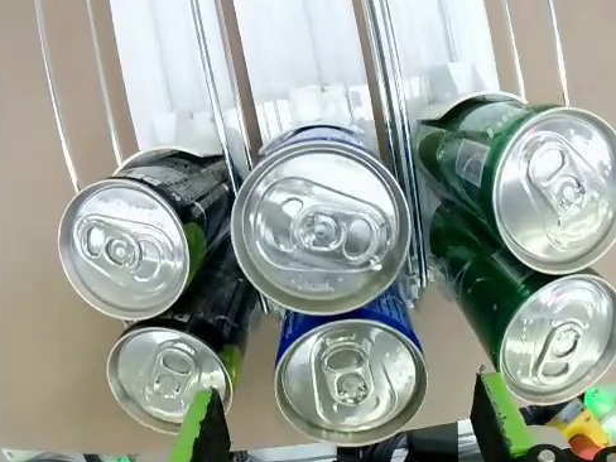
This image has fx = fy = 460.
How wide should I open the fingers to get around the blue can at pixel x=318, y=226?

0.051 m

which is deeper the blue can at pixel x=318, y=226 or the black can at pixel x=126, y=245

the black can

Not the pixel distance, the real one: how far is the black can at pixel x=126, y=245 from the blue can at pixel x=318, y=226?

0.069 m

